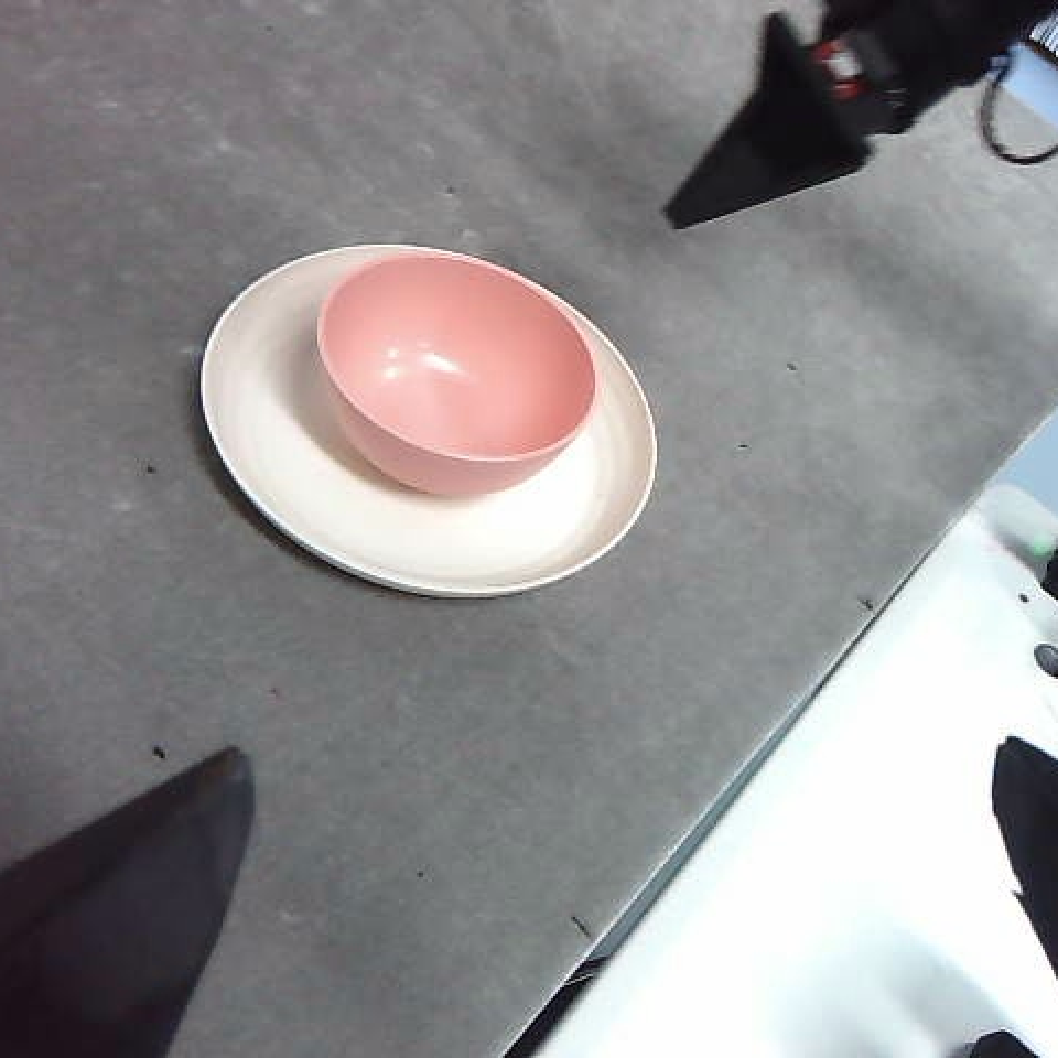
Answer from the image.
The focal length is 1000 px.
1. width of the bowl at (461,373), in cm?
Roughly 12.0cm.
